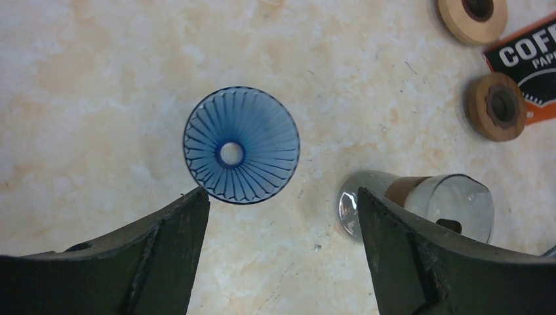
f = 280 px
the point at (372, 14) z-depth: 0.379 m
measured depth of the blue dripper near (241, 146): 0.301 m
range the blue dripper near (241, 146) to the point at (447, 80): 0.319 m
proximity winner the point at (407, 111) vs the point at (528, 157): the point at (407, 111)
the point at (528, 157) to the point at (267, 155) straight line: 0.440 m
